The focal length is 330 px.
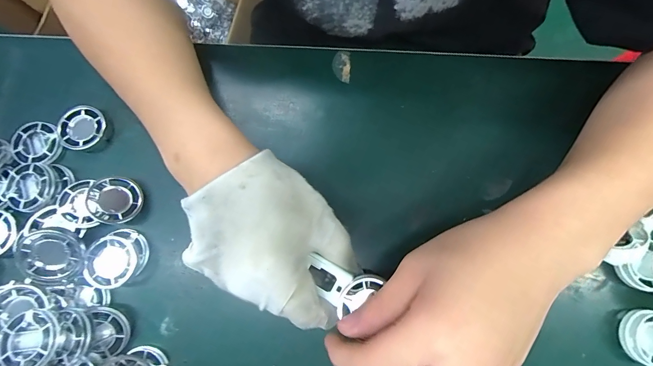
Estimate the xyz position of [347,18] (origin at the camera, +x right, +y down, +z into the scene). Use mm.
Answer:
(22, -167, 339)

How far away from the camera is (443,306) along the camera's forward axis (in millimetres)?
164

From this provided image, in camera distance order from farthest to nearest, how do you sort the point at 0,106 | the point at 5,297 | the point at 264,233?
the point at 0,106, the point at 5,297, the point at 264,233

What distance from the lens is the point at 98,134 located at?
0.925ft

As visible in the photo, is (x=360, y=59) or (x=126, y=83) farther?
(x=360, y=59)

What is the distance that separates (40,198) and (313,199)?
219 millimetres

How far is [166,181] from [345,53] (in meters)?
0.20

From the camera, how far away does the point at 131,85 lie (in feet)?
0.79

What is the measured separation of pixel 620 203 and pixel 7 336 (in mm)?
389

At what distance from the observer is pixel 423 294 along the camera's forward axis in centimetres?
17.5

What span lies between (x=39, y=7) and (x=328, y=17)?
102.8 centimetres

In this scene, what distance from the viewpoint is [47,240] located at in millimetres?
232

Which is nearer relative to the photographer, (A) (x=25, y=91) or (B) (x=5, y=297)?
(B) (x=5, y=297)

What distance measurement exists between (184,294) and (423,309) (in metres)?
0.19

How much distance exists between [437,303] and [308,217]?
0.09 meters

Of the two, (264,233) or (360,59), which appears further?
(360,59)

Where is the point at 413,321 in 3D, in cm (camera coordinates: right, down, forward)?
(4.4, 7.0, 16.9)

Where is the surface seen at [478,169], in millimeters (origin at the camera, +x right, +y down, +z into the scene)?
(131, -12, 286)

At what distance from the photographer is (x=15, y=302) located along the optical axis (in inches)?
9.41

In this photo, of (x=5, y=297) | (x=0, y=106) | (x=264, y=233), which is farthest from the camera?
(x=0, y=106)

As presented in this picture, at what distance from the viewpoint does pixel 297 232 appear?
0.655 feet

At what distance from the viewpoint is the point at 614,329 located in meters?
0.27

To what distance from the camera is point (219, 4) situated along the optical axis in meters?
1.14
